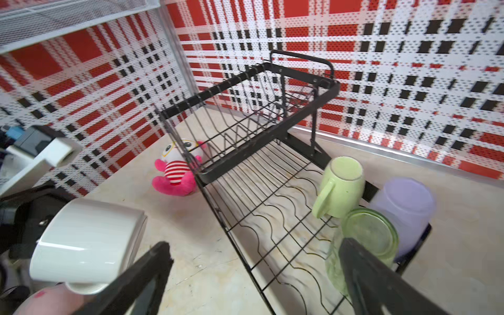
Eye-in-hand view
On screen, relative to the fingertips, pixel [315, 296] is lower.
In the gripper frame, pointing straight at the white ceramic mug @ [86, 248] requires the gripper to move down.
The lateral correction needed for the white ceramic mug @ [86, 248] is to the left.
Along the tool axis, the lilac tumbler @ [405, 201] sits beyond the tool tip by 13.2 cm.
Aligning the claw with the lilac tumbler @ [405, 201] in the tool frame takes 20.9 cm to the right and 7.6 cm down.
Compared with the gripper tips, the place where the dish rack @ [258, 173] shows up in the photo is higher.
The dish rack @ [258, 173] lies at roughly 50.6 cm from the camera.
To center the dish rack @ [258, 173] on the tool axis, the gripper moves 0.9 cm to the right and 18.2 cm down.
